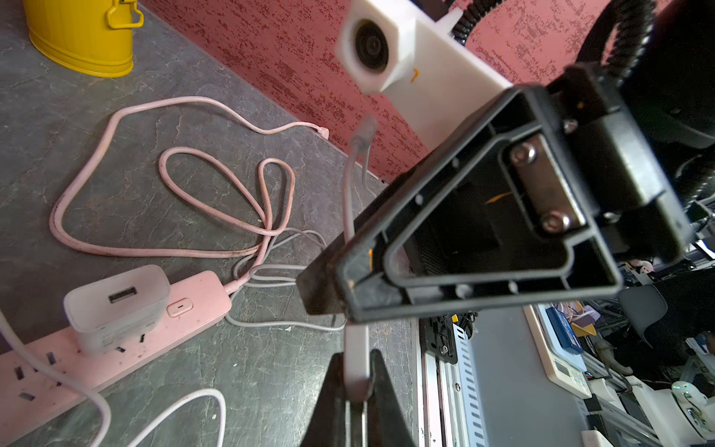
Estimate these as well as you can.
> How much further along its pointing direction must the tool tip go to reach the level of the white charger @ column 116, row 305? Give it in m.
0.049
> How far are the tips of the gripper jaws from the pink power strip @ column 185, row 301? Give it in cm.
19.2
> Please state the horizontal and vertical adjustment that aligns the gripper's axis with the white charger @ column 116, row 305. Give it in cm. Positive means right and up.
(-14.1, -2.0)
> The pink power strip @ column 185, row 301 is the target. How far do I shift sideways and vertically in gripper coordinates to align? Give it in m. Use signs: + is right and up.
(-0.147, -0.068)
